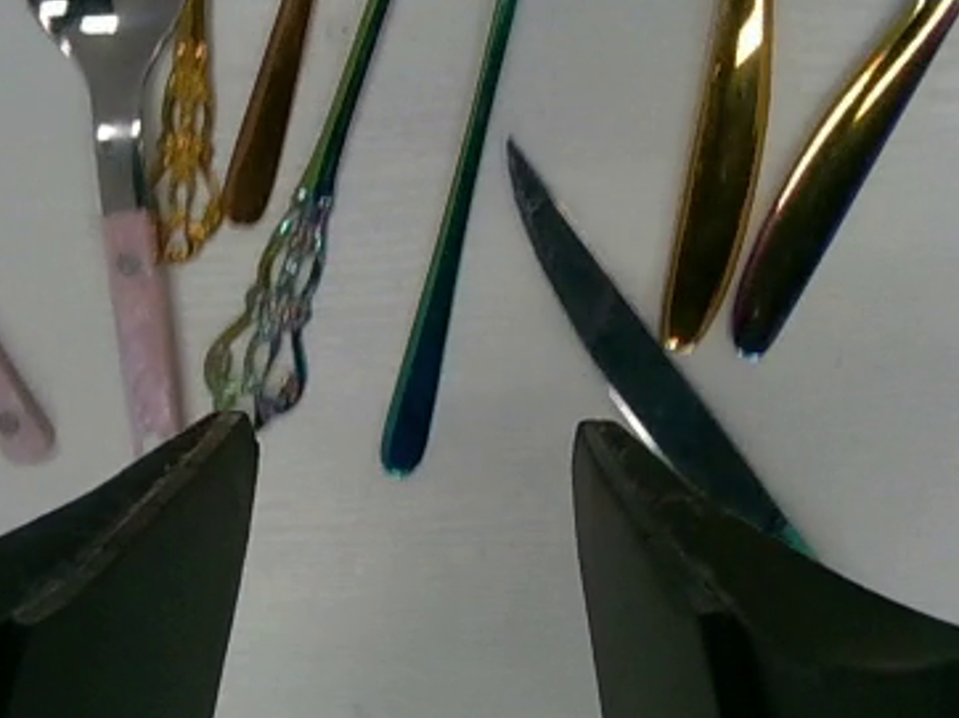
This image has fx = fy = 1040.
Distance from the claw tips to the blue-green spoon at pixel (467, 173) is estimated at 116 mm.
